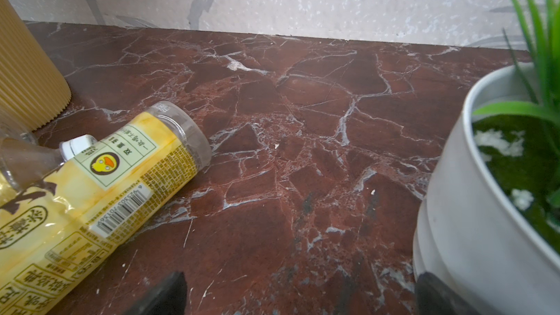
### Is the label within 0.4 metres of the gripper fingertips along a straight line?
yep

### Determine whether the gripper fingers lie to the left or right of the cap at (76, 145) in image coordinates.
right

### The cap at (76, 145) is the goal: which vertical direction on screen gets the label there?
up

